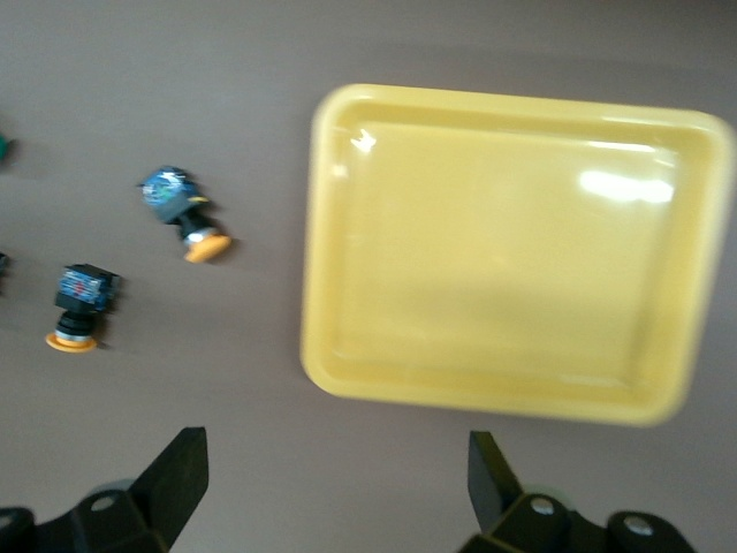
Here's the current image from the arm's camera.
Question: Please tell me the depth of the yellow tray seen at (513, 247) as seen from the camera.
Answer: 15.6 in

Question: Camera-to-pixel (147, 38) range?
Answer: 14.9 in

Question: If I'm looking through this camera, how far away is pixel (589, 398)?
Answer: 16.0 in

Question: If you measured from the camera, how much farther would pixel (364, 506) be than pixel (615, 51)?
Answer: 3.3 in

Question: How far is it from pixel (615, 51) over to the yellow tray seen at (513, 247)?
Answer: 7.1 in

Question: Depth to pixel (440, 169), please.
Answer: 15.3 in

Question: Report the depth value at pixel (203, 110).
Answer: 15.3 in

